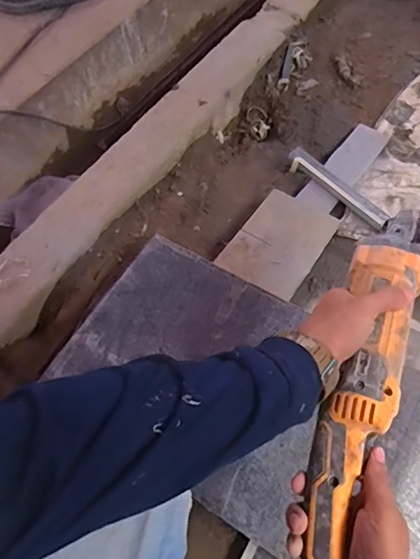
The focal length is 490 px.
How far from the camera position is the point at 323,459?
425 mm

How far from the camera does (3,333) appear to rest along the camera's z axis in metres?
0.80

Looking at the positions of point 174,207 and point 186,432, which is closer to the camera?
point 186,432

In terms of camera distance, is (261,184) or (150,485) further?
(261,184)

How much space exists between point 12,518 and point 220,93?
36.65 inches

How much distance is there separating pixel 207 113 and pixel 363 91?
0.34m

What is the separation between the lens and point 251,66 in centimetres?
105.1

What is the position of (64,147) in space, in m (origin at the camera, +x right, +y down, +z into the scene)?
(-0.370, -0.340, 1.244)

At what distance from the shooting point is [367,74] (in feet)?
3.30

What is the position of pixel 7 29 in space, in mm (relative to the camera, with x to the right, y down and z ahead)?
(-502, -621, 1195)

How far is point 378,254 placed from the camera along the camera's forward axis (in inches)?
18.97

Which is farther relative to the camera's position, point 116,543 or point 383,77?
point 383,77

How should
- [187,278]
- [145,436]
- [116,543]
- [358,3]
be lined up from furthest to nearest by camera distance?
[358,3] → [187,278] → [116,543] → [145,436]

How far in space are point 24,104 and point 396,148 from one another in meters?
0.82

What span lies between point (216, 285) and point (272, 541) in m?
0.35

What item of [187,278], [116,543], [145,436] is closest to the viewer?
[145,436]

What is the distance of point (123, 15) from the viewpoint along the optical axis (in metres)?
1.21

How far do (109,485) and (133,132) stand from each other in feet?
2.63

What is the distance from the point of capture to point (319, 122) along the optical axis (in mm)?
974

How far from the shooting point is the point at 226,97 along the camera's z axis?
101.9 centimetres

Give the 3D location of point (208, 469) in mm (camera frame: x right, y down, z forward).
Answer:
(0, 128, 343)

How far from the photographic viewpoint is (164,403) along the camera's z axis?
12.65 inches

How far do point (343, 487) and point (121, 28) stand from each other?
1.19m
